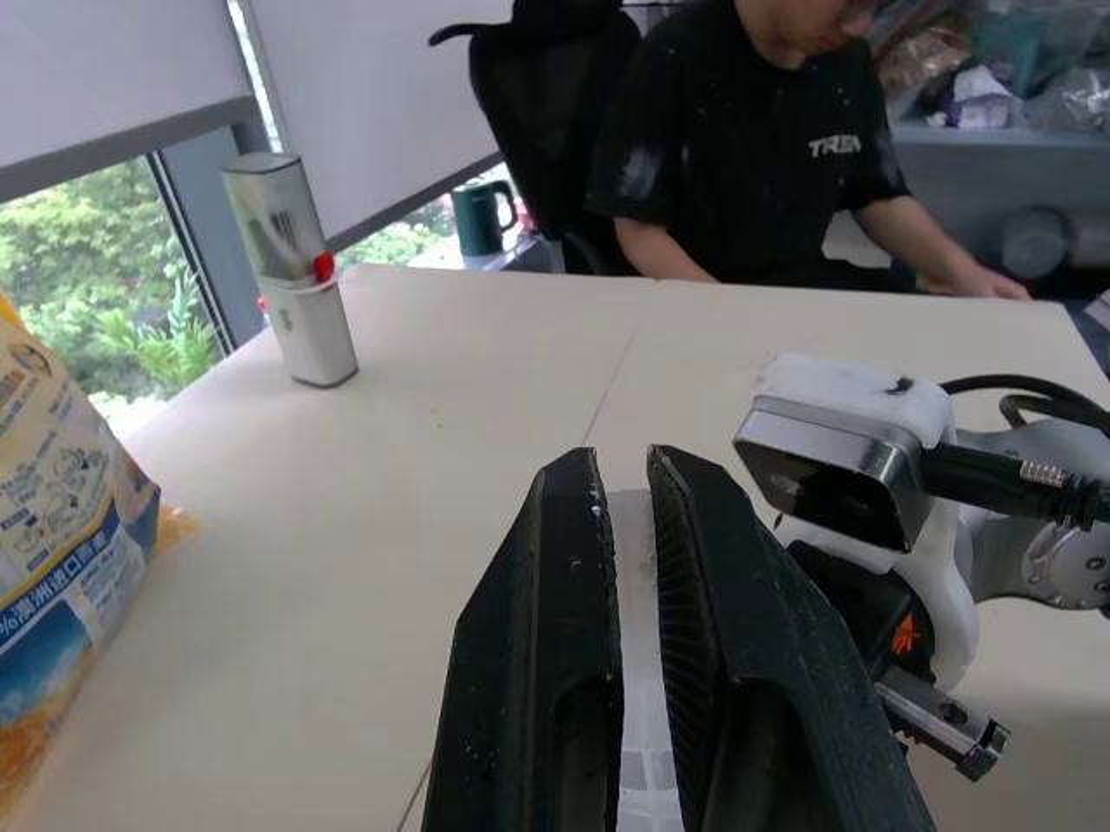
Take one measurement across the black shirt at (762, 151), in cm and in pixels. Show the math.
Real size ≈ 43.3 cm
Endpoints: (614, 105), (900, 195)
Size in the image = √((900 − 614)² + (195 − 105)²) = 300 px
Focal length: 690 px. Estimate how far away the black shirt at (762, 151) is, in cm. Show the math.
Distance from the camera = focal length × real size / size in the image = 690 × 43.3 / 300 = 99.6 cm
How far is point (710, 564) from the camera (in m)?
0.069
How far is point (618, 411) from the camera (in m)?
0.534
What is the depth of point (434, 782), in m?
0.056
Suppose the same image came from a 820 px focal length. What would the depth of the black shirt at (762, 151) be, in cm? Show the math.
Distance from the camera = focal length × real size / size in the image = 820 × 43.3 / 300 = 118.4 cm
